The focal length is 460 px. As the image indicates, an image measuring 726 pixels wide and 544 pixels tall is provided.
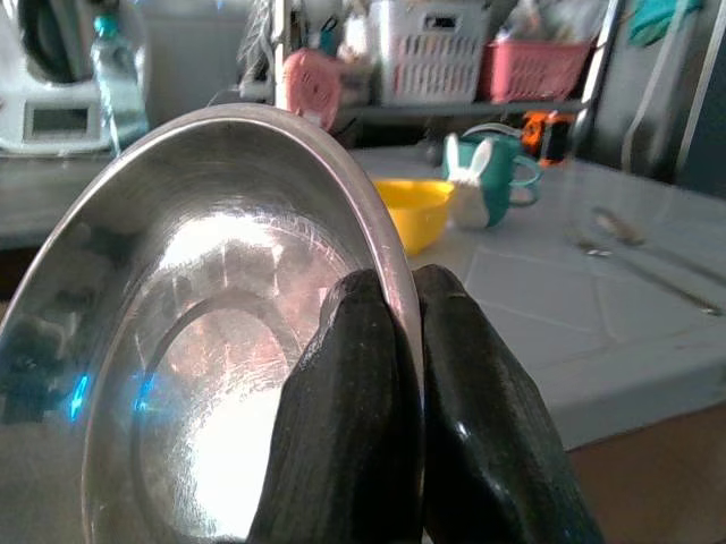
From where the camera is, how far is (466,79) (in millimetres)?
977

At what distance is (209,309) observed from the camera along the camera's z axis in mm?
159

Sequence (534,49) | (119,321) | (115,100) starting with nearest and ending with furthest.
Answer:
(119,321) < (115,100) < (534,49)

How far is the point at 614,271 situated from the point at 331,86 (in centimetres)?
62.3

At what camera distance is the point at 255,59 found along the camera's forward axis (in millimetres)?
996

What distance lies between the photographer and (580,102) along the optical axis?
109.2cm

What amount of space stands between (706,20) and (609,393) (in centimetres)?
97.4

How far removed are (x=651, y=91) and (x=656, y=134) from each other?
0.303ft

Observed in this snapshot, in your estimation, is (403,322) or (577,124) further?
(577,124)

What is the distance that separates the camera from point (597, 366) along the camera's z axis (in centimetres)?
30.7

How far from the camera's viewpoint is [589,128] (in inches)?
44.56

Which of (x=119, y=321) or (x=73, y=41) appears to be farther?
(x=73, y=41)

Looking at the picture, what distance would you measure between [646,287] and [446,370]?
1.390 ft

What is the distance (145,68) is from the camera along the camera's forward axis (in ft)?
2.96

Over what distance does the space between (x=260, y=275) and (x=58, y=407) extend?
90 mm

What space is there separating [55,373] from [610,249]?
497 mm

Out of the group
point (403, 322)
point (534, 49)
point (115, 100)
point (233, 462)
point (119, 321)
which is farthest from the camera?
point (534, 49)

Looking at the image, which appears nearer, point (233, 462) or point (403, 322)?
point (403, 322)

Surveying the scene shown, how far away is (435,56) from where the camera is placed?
931 millimetres

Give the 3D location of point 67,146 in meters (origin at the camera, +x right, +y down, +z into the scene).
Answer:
(-0.542, -0.217, 0.848)

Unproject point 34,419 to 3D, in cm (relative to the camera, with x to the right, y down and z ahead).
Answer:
(-11.2, 5.3, 15.8)

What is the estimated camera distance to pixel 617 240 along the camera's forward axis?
0.51 m

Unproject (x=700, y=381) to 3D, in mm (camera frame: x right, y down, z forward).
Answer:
(226, 78, 306)
